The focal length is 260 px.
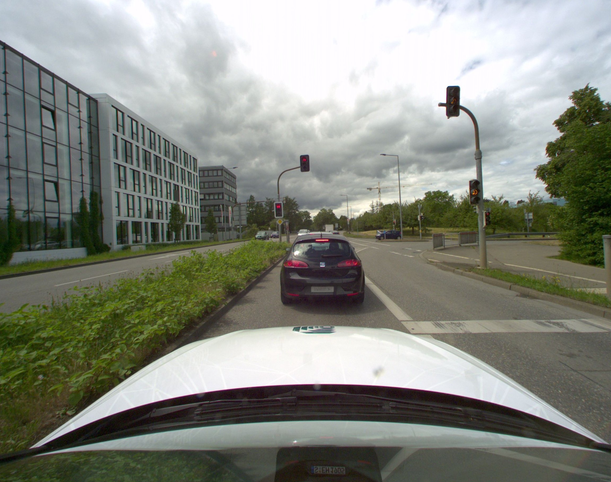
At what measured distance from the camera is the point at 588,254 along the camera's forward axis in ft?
34.2

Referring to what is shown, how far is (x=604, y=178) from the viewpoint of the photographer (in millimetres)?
9258

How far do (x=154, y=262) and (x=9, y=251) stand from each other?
1724cm

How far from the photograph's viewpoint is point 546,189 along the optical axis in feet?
60.5

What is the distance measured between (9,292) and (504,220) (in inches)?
2018

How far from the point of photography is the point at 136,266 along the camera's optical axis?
40.4 feet

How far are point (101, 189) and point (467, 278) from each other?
37998 millimetres

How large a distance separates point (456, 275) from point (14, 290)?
1326cm

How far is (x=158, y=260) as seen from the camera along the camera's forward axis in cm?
1508

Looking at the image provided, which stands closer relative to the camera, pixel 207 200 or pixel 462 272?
pixel 462 272

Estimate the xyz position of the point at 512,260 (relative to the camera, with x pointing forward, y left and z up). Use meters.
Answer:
(11.28, -9.22, -0.83)

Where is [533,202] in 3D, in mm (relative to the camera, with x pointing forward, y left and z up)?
(48171, -43996, 7324)

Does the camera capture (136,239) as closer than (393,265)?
No

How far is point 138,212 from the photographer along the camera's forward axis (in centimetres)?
3622

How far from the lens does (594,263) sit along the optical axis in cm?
984

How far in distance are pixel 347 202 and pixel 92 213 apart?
51.0 m

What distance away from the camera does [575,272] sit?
8.19 m

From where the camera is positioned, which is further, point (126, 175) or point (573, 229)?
point (126, 175)

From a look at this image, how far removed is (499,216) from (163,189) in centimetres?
5370

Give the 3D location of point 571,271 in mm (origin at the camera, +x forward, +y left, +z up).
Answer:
(8410, -8851, -992)

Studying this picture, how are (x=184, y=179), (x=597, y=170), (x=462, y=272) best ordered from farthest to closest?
(x=184, y=179)
(x=597, y=170)
(x=462, y=272)

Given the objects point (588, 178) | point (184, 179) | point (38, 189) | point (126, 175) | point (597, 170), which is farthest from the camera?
point (184, 179)

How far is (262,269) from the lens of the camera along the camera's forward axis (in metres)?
8.73
